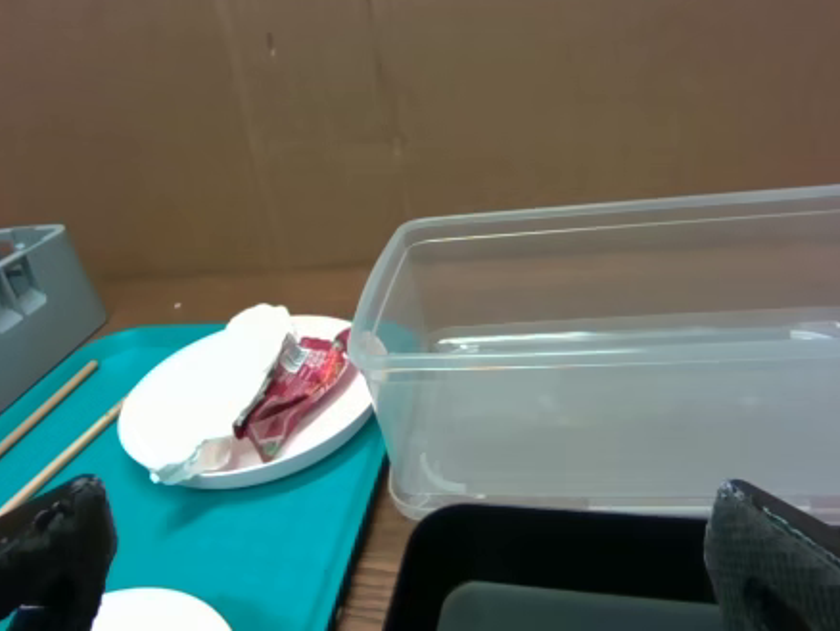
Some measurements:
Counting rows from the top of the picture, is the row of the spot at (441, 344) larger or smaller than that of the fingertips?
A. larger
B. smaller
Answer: B.
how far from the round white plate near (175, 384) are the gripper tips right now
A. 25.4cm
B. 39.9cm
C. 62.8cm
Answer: B.
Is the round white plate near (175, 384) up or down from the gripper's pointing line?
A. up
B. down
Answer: B.
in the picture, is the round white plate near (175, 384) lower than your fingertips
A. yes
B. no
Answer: B.
